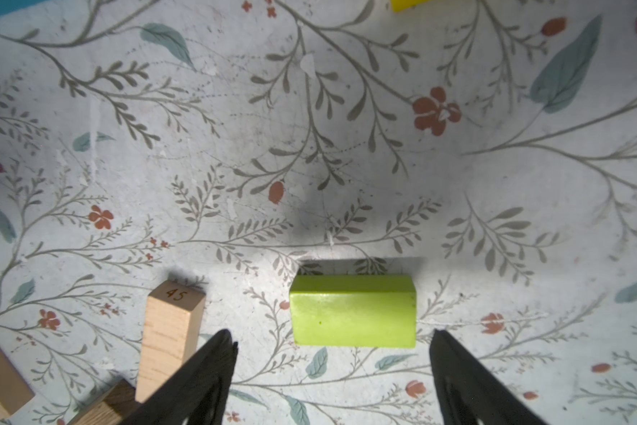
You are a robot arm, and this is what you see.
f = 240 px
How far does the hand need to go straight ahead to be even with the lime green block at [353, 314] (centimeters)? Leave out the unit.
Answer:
2.0
